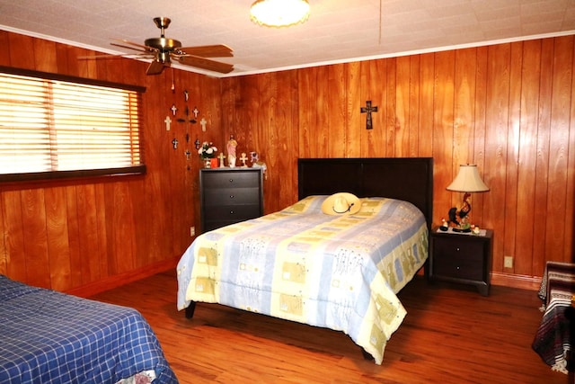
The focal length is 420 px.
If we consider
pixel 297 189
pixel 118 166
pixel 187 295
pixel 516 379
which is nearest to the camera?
pixel 516 379

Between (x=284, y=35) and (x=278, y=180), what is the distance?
203 cm

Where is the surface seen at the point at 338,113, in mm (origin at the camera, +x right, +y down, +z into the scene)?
(581, -895, 4801)

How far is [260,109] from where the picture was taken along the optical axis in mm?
5312

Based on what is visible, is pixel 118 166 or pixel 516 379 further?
pixel 118 166

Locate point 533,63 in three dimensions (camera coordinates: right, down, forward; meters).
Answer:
(2.24, -1.17, 3.83)

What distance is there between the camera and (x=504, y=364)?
2.59 meters

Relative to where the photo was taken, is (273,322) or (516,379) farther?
(273,322)

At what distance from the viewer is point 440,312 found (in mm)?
3434

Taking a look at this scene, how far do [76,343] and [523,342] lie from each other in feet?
9.11

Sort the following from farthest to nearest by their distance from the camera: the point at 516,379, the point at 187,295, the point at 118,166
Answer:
the point at 118,166 → the point at 187,295 → the point at 516,379

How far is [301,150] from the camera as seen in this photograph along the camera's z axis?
507 cm

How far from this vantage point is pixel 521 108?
3906mm

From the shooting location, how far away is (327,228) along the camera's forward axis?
3.48 meters

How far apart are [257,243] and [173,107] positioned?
2.44 m

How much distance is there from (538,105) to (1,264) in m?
4.78

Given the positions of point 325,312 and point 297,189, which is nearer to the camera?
point 325,312

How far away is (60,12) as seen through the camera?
2994mm

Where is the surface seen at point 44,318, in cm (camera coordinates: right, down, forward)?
(-103, 54, 178)

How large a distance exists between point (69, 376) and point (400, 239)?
253cm

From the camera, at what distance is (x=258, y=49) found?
420cm

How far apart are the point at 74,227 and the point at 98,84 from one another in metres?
1.37

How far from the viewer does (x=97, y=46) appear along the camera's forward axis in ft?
13.0
